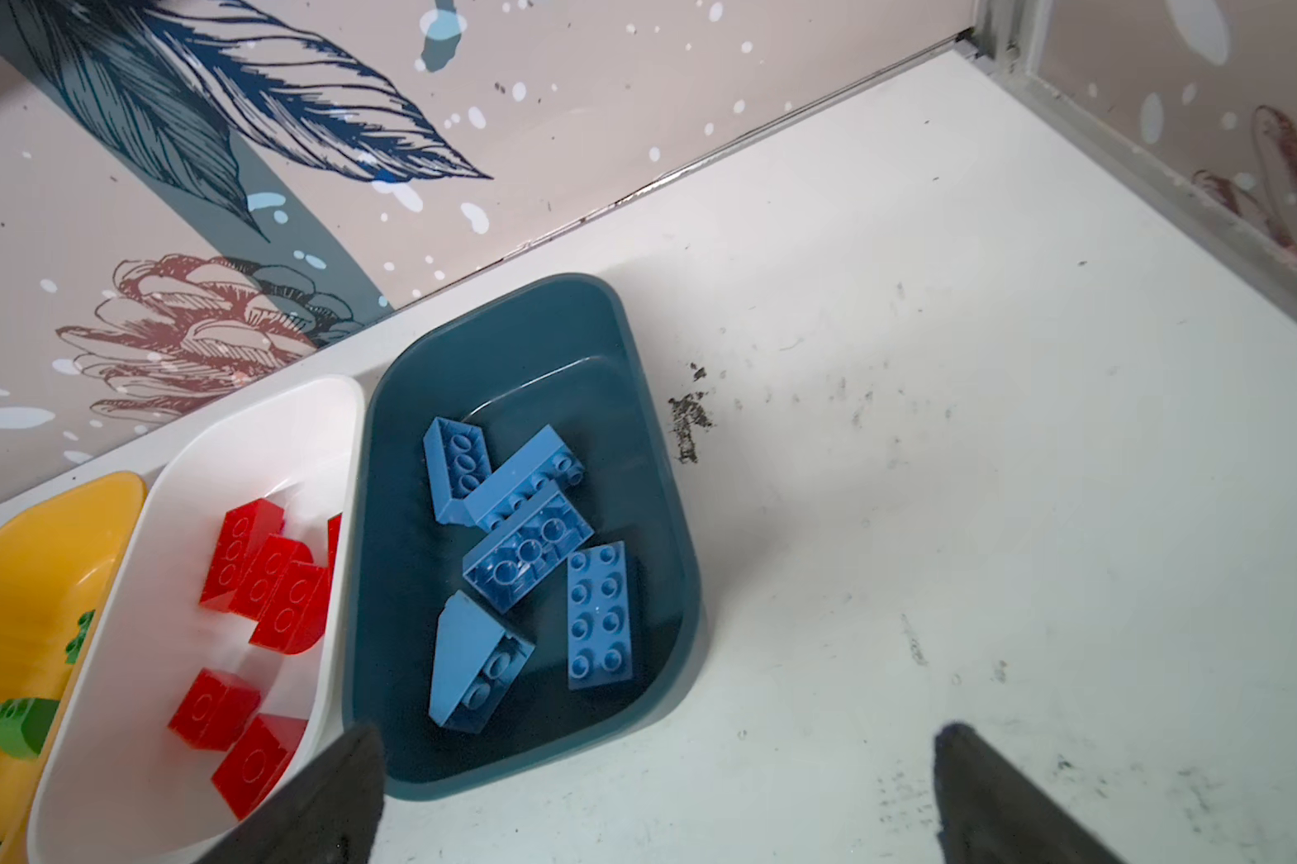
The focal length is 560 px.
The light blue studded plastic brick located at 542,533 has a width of 3.7 centimetres.
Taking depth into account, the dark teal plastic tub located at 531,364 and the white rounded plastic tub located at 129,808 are 30.7 centimetres apart.
